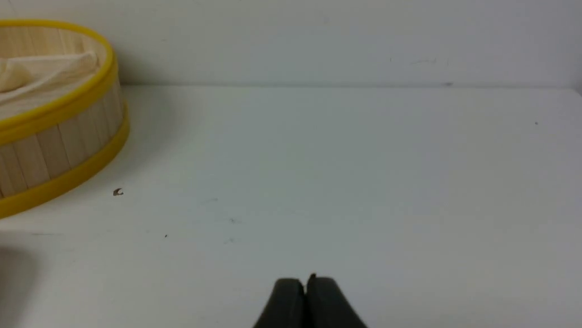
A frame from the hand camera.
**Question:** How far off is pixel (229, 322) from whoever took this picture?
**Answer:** 11.8 inches

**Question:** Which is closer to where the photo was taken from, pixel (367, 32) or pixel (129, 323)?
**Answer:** pixel (129, 323)

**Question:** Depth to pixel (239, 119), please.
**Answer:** 20.4 inches

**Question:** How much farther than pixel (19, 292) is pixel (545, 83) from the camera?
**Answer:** 9.7 inches

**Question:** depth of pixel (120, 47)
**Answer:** 22.2 inches

